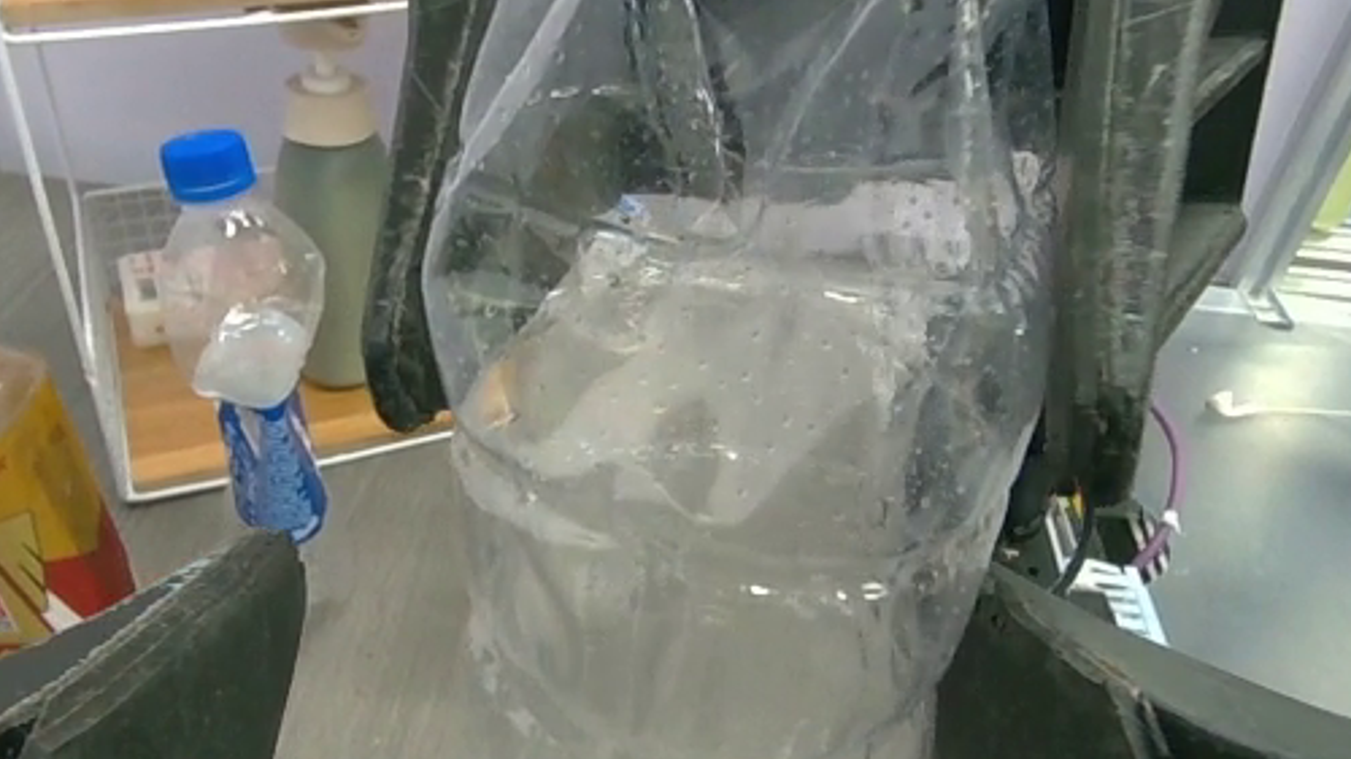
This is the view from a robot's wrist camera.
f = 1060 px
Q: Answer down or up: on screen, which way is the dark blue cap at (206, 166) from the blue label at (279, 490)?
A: up
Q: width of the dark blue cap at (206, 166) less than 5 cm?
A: yep
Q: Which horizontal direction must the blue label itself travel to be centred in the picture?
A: right
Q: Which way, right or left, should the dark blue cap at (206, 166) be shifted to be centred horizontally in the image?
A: right
